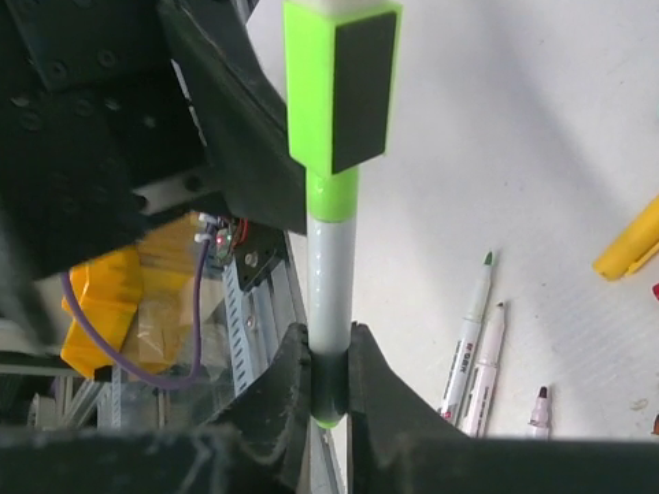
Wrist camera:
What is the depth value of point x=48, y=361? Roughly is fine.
about 256 cm
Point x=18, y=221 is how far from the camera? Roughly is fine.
about 16 cm
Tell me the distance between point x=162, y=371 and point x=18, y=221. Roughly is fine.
about 56 cm
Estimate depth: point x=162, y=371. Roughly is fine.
about 68 cm
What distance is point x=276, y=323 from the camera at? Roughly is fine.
about 44 cm
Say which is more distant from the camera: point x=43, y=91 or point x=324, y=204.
point x=43, y=91
